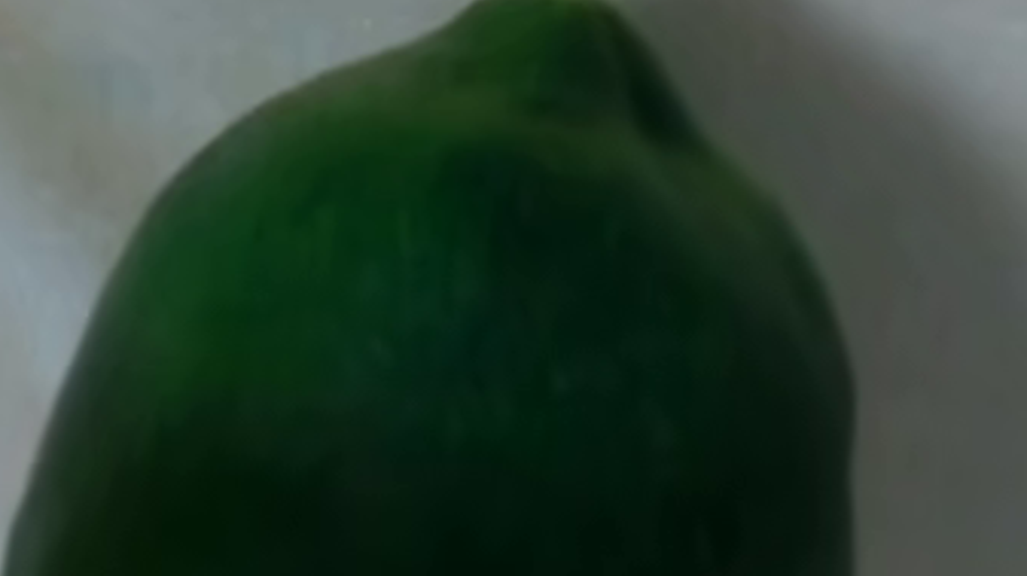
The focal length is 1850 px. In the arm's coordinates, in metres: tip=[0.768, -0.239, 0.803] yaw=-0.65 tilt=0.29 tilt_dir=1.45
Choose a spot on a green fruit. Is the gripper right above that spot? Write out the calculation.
Green fruit: pixel (446, 449)
Where the gripper would land: (433, 455)
Gap right in the image ≈ 0.001 m
Gap up in the image ≈ 0.000 m
Image right, in the arm's axes = (cos(yaw), sin(yaw)) = (cos(-0.65), sin(-0.65)) = (0.796, -0.605)
Image up, in the arm's axes = (-sin(yaw), cos(yaw)) = (0.605, 0.796)
Move = gap right × image right + gap up × image up = 0.001 × (0.796, -0.605) + 0.000 × (0.605, 0.796) = (0.001, -0.001) m
Target = tip + move = (0.768, -0.239) + (0.001, -0.001) = (0.769, -0.240) m
Length of the move = √(0.001² + (-0.001)²) = 0.001 m
Lined up (within 0.02 m)? 0.001 < 0.02, so yes
